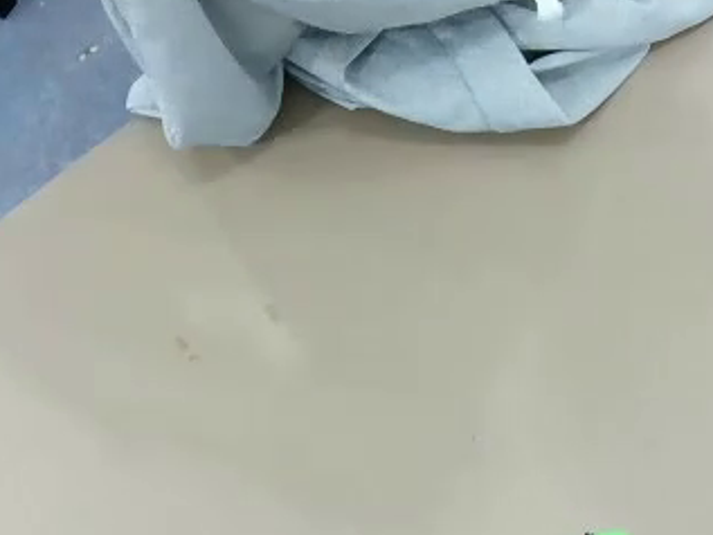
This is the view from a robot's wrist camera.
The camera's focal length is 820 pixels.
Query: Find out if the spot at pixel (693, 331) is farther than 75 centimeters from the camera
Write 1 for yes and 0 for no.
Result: 0
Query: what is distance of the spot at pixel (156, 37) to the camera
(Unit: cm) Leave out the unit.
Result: 42.2
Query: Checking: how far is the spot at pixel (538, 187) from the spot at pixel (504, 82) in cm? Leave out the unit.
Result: 6.6
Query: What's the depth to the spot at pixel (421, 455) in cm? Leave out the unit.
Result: 43.0
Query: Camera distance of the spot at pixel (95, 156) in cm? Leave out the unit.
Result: 54.0
